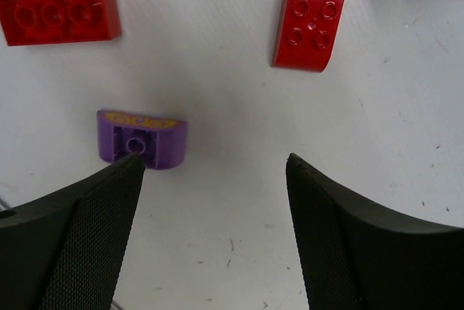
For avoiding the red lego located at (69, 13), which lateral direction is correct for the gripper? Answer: right
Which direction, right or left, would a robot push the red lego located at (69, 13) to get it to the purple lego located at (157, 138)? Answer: right
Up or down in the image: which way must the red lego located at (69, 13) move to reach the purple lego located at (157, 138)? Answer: down
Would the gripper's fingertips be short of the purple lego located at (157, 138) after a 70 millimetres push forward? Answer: nope
